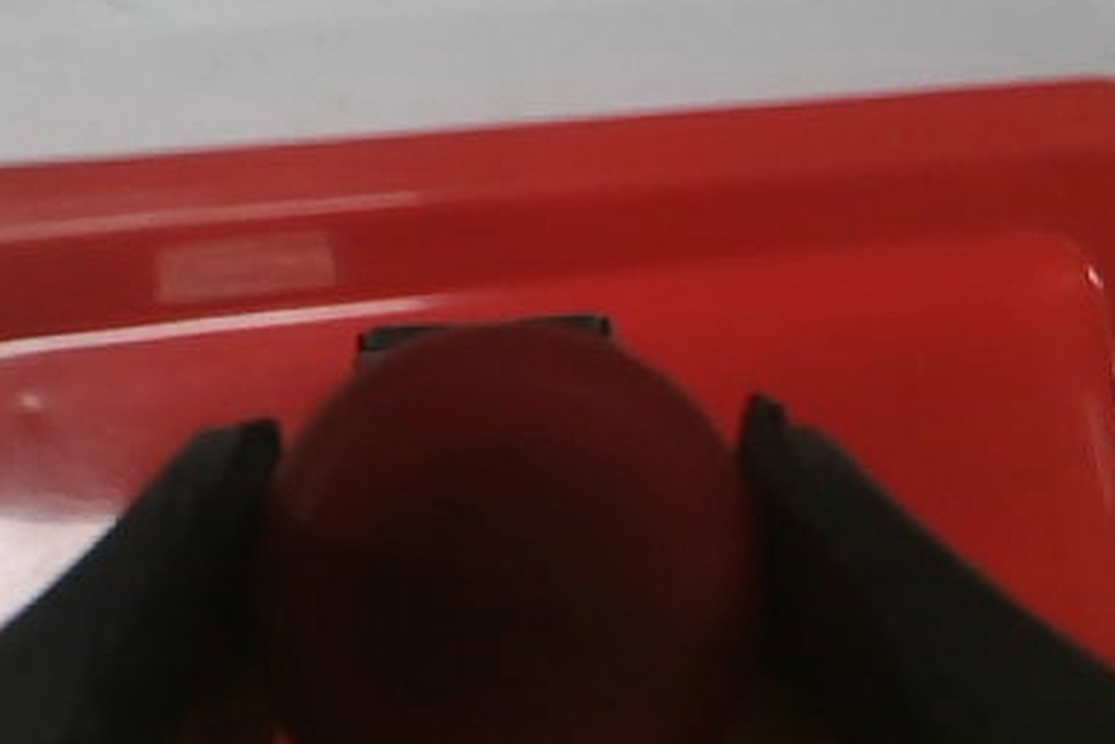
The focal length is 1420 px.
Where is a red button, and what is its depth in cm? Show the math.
Location: (516, 623)
Opposite edges: (259, 607), (753, 574)
Span in pixels = sqrt((753 - 259)**2 + (607 - 574)**2) = 495 px
True span ~ 3.6 cm
Depth = focal length * true span / span in pixels = 1420 * 3.6 / 495 = 10.3 cm
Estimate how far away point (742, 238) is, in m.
0.263
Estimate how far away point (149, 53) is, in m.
0.264
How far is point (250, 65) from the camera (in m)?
0.267
